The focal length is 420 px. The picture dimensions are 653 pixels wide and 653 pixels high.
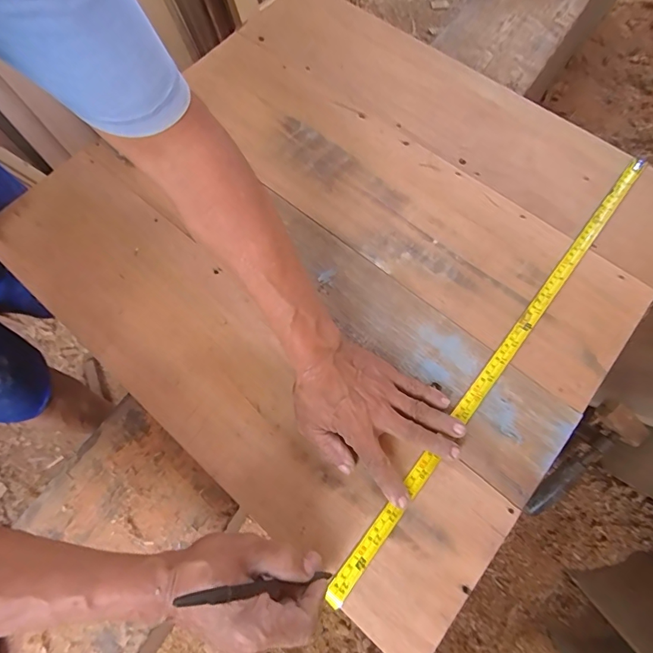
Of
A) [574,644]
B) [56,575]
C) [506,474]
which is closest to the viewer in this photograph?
[56,575]

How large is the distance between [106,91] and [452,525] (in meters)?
0.454

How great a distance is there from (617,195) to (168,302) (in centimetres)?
58.7

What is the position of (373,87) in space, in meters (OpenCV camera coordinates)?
(0.070, -0.350, 0.604)

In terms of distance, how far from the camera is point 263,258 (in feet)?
1.240

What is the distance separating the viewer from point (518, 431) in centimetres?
43.6

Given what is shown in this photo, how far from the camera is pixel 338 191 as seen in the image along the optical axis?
0.548 meters

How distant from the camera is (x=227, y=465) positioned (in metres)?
0.440

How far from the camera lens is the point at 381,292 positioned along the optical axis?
1.630 feet

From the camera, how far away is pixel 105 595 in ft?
1.075

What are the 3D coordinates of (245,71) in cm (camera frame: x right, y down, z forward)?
(-12.2, -39.2, 64.0)

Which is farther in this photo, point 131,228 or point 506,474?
point 131,228

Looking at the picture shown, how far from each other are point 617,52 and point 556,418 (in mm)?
1248

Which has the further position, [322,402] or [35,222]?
[35,222]

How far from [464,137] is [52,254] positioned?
0.561 metres

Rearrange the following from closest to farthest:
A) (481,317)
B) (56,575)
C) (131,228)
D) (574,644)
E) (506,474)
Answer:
(56,575), (506,474), (481,317), (131,228), (574,644)

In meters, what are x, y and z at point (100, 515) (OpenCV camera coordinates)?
(-0.235, 0.197, 0.454)

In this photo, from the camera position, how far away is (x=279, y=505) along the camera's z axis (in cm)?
42.5

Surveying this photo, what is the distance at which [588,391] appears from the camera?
1.462 feet

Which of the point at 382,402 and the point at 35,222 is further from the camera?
the point at 35,222

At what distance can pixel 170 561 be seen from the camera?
1.148 feet

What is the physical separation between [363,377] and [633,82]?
4.114 ft

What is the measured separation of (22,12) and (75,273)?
0.345 metres
